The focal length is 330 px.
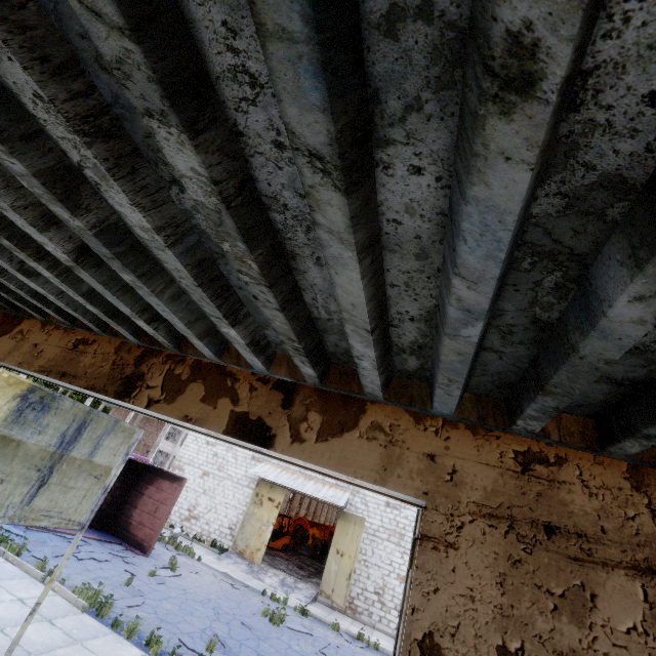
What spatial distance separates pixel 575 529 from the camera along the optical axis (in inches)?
78.6

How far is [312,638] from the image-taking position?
11.4 meters

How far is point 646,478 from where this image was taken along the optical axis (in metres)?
2.06

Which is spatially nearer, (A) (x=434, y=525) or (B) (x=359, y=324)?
(B) (x=359, y=324)

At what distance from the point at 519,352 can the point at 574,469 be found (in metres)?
1.06

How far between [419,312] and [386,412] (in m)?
1.14

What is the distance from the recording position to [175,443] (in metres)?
49.7

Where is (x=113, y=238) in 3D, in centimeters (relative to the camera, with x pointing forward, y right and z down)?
(196, -128, -53)

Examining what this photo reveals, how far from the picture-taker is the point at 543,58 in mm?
664

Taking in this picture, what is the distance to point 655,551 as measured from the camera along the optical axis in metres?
1.87

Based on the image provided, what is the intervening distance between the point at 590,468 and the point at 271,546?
27.2 m

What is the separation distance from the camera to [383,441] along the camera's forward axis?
8.23ft

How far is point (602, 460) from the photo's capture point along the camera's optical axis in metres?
2.16

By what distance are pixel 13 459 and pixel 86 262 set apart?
4.24 meters

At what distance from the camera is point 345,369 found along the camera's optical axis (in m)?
2.71

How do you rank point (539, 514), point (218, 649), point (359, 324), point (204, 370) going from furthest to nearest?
point (218, 649)
point (204, 370)
point (539, 514)
point (359, 324)

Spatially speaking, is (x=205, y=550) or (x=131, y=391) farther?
(x=205, y=550)

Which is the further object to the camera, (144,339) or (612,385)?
(144,339)

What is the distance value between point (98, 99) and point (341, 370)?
2.15 meters

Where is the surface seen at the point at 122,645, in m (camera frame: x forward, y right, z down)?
(7.14, -4.48, 6.91)

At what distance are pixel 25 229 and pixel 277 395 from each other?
2.09m

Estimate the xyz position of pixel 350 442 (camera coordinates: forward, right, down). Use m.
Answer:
(2.55, 0.17, 0.89)

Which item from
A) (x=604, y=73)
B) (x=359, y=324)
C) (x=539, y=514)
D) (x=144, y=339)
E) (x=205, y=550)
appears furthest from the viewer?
(x=205, y=550)
